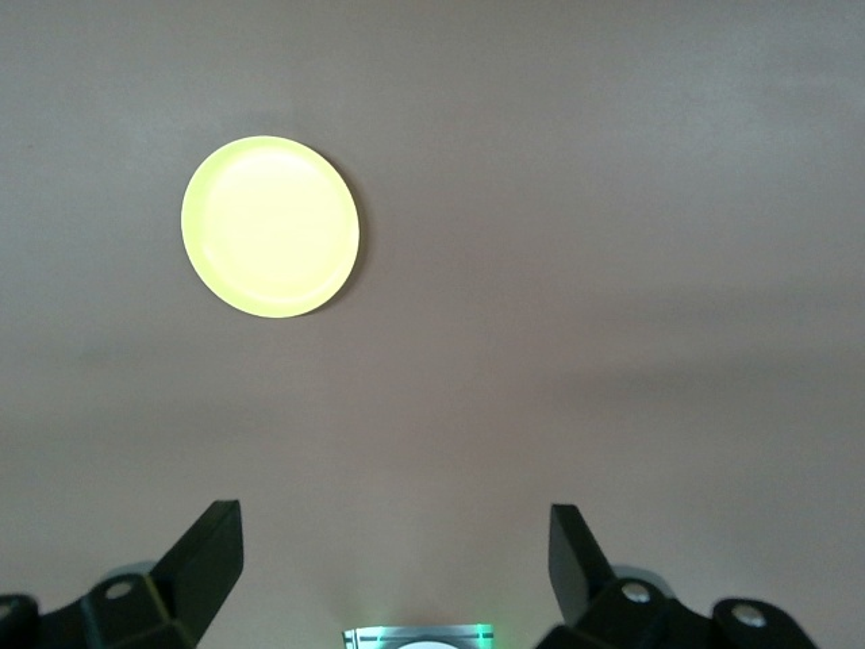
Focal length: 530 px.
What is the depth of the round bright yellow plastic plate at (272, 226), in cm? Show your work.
Real size ≈ 18.6 cm
Edges: (205, 161), (336, 293)
Size in pixels = √((336 − 205)² + (293 − 161)²) = 186 px
Distance = focal length × real size ÷ size in pixels = 530 × 18.6 ÷ 186 = 53.0 cm
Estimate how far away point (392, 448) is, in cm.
61.6
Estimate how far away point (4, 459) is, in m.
0.630
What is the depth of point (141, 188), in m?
0.548
